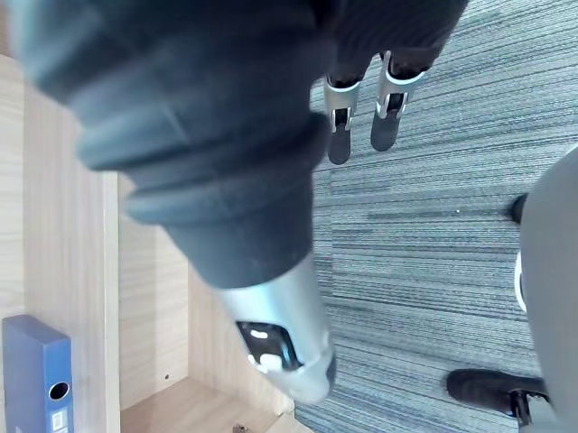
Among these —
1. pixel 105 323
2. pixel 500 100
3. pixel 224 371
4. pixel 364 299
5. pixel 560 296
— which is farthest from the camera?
pixel 224 371

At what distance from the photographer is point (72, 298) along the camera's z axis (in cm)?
41.1

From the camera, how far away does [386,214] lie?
60.3 centimetres

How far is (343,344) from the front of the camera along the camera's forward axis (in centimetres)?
66.0

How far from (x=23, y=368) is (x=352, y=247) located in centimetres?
65.2

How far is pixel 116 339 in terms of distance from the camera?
37.0cm

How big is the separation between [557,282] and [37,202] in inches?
26.93

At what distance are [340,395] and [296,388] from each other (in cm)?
71.3

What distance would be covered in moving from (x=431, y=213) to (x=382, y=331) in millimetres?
278

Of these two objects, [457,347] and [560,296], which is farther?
[457,347]

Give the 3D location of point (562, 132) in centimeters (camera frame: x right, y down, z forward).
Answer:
(46.6, -15.8, 44.4)

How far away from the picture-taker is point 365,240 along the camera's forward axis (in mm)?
630

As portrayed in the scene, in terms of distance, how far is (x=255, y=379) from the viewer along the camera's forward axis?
0.71 m

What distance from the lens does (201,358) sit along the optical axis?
2.711 feet

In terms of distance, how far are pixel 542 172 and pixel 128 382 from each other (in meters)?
1.02

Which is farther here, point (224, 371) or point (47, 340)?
point (224, 371)

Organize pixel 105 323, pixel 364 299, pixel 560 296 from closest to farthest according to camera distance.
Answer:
pixel 560 296 → pixel 105 323 → pixel 364 299

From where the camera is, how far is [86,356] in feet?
1.28

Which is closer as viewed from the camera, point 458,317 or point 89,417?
point 89,417

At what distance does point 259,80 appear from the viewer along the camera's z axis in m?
0.04

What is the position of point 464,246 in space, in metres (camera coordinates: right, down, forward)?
(0.351, 0.037, 0.524)

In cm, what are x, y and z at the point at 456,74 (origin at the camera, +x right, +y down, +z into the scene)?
(34.0, -29.7, 52.8)

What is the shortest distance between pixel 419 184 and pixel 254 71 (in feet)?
1.98
